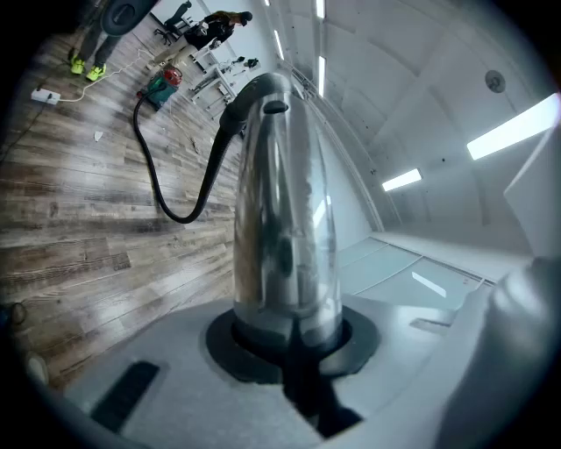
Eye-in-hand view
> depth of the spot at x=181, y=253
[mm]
838mm
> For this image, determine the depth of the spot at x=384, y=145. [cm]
284.1cm
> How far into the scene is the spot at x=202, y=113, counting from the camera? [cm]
201.4cm
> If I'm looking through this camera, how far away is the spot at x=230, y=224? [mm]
1654mm
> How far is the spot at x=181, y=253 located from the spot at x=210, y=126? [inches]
107.1in
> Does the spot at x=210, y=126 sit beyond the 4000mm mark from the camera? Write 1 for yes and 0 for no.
0
